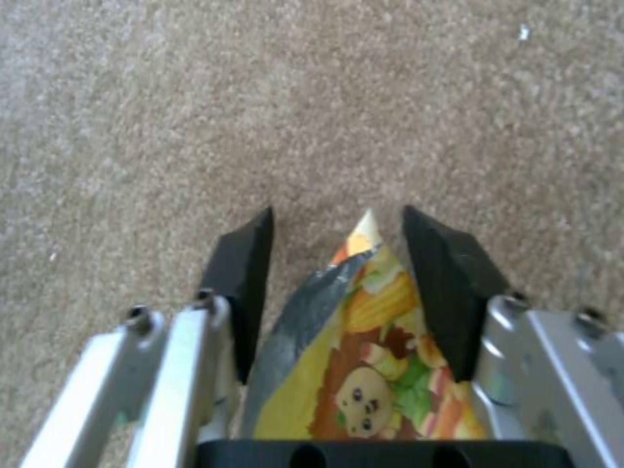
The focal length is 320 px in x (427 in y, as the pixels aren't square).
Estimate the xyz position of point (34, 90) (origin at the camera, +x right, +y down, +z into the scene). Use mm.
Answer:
(-142, -55, 158)

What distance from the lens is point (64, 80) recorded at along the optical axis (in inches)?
6.18

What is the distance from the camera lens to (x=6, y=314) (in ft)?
0.46

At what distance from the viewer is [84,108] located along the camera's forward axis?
15.3 cm

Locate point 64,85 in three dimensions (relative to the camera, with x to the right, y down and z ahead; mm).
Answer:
(-126, -56, 157)

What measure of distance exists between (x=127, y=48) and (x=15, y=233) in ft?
0.28

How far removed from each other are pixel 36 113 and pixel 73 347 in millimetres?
92

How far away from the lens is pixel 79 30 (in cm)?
16.1

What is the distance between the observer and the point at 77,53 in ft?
0.52

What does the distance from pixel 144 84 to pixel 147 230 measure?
0.181 ft

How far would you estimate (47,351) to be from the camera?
13.7 centimetres

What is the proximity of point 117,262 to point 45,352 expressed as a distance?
4.3 cm

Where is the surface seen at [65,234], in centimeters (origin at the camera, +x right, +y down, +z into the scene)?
(-11.4, 0.0, 14.3)

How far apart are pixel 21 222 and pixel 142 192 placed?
0.06 metres

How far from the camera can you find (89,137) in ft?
0.49

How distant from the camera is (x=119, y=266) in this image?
0.14 meters

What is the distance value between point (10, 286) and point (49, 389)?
0.04 metres

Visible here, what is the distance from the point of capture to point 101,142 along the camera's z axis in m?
0.15
